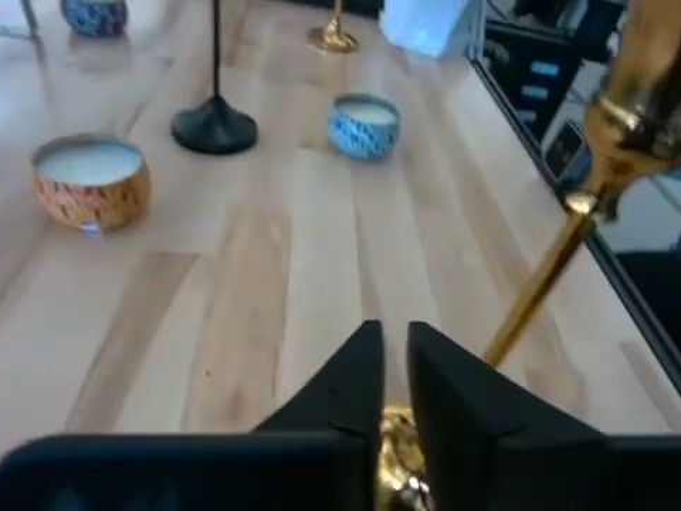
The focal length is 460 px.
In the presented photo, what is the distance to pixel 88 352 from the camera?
222 millimetres

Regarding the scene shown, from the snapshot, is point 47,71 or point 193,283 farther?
point 47,71

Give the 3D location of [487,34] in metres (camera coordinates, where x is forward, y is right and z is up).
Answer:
(0.718, 0.232, 0.349)

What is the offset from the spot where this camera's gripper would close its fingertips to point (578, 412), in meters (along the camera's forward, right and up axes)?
(0.138, 0.118, -0.067)

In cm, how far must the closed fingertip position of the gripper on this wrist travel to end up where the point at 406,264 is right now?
20.7

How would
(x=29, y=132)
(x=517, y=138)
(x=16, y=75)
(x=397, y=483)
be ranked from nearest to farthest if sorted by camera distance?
(x=397, y=483) < (x=29, y=132) < (x=16, y=75) < (x=517, y=138)

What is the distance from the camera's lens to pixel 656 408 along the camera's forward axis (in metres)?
0.26

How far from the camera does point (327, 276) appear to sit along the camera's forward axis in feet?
0.95

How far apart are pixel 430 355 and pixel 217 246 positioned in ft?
0.75

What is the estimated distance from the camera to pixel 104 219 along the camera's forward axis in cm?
26.9

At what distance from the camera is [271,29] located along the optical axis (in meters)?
0.61

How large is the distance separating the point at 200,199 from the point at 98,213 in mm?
73

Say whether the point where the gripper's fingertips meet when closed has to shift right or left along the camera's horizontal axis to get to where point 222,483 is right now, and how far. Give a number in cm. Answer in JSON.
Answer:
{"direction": "left", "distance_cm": 2.3}

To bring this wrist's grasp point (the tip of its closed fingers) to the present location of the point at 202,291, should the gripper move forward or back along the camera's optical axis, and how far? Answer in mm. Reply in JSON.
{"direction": "forward", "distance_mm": 154}

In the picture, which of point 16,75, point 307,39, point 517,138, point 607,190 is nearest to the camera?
point 607,190

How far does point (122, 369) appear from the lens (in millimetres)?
219

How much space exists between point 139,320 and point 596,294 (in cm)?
30.1

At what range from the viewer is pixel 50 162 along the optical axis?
0.27 meters

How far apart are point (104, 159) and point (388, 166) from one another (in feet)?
0.73

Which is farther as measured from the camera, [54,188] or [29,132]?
[29,132]

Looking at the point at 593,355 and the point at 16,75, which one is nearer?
the point at 593,355

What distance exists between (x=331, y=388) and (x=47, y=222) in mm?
276

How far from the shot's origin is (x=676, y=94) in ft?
0.25

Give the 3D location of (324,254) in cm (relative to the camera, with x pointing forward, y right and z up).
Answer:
(30.5, -1.1, 0.0)

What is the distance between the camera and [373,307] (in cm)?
27.8

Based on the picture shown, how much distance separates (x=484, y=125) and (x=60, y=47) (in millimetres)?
444

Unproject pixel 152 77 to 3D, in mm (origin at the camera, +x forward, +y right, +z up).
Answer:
(448, -181, 172)
